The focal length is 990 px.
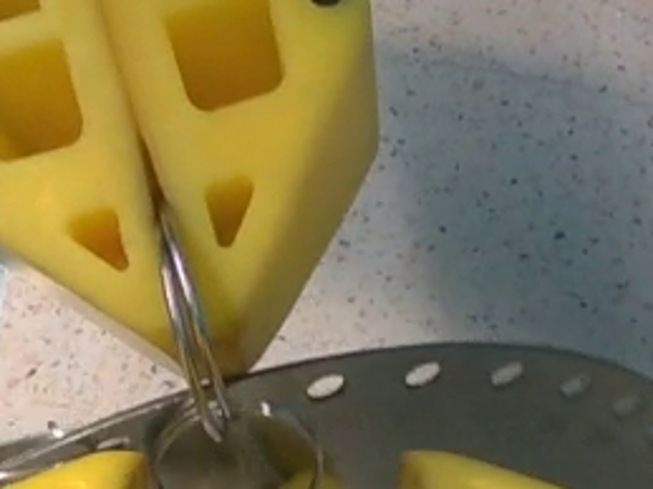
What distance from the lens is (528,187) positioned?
363mm

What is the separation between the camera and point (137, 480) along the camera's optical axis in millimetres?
89

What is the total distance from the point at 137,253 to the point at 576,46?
350mm

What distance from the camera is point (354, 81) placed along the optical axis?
97 mm

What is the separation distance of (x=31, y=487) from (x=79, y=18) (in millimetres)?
42

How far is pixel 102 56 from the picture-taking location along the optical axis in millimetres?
93

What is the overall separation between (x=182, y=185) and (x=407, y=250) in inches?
10.01

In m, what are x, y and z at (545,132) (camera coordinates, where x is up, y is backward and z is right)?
(0.043, -0.381, 0.083)

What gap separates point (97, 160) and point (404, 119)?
29.8 cm

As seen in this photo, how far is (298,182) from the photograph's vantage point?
0.095 meters

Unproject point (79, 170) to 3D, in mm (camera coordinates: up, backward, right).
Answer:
(7, -93, -24)

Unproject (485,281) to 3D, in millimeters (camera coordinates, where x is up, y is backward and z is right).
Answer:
(-11, -337, 52)

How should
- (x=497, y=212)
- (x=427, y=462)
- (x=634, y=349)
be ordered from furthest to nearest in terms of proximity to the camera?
(x=497, y=212) > (x=634, y=349) > (x=427, y=462)

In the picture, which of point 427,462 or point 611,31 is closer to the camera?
point 427,462

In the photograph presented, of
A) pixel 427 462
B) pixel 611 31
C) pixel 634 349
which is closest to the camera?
pixel 427 462

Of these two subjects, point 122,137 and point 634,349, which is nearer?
point 122,137

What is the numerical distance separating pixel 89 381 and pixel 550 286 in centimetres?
15.3

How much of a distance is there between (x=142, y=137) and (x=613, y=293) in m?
0.265

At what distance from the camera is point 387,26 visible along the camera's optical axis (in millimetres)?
419

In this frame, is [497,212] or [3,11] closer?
[3,11]

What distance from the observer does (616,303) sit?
1.090ft

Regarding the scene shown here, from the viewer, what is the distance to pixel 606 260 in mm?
343

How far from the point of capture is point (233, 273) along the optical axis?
0.308ft
